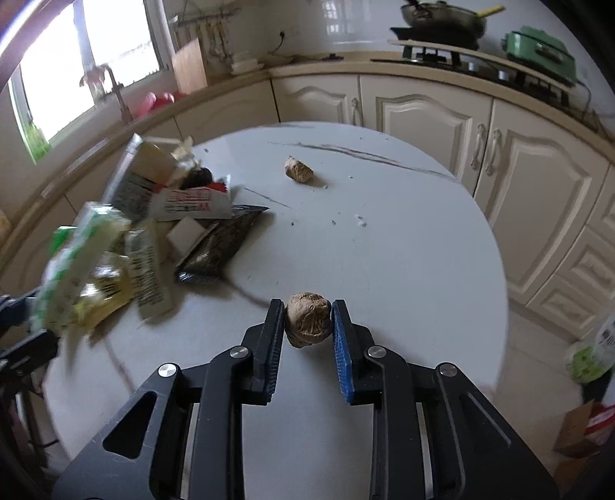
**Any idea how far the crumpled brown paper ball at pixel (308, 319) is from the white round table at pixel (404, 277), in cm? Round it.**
around 8cm

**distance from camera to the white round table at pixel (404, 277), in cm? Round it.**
around 15cm

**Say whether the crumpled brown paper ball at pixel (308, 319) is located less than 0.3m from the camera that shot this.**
yes

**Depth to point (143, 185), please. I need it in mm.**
around 190mm

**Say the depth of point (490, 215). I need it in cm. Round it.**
around 60cm

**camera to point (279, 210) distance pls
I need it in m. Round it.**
around 0.22m

